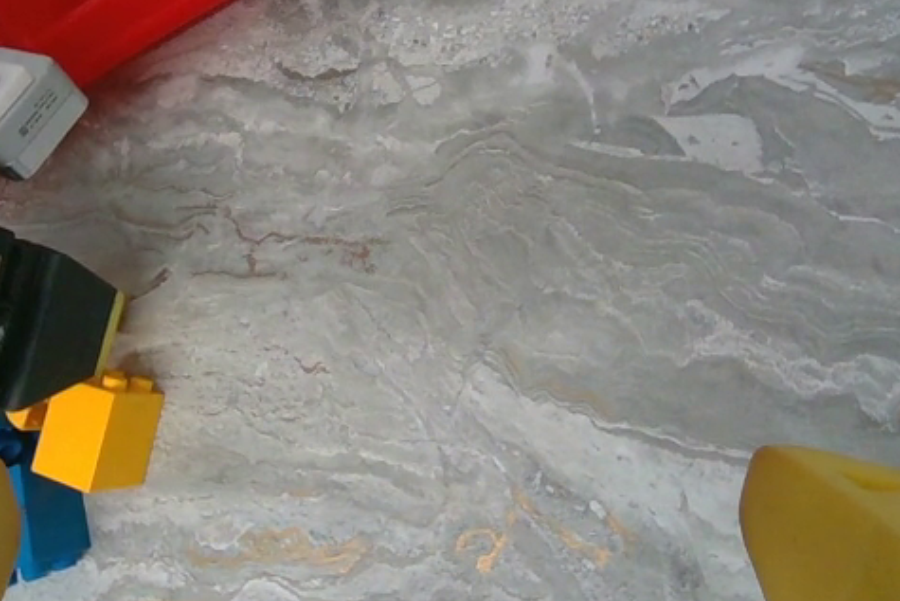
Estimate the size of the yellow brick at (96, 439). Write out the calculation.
True size ≈ 4.5 cm
Endpoints: (84, 489), (114, 371)
Apparent size = √((114 − 84)² + (489 − 371)²) = 122 px
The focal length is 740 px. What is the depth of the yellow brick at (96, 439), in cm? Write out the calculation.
Depth = focal length × true size ÷ apparent size = 740 × 4.5 ÷ 122 = 27.3 cm
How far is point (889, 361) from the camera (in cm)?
21.8
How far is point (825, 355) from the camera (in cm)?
22.4
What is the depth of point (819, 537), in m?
0.079
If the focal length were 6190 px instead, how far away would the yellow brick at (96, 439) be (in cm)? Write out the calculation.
Depth = focal length × true size ÷ apparent size = 6190 × 4.5 ÷ 122 = 228.3 cm
